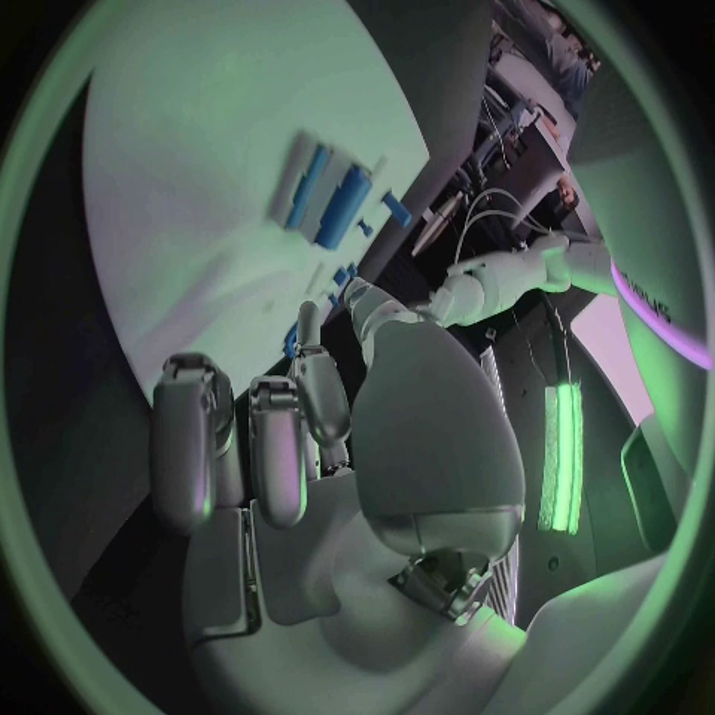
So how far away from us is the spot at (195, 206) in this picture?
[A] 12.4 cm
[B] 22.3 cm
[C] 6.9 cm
C
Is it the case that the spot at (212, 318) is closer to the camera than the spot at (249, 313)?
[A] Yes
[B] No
A
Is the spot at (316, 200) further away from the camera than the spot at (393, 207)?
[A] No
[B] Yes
A
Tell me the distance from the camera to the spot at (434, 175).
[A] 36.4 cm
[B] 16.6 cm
A
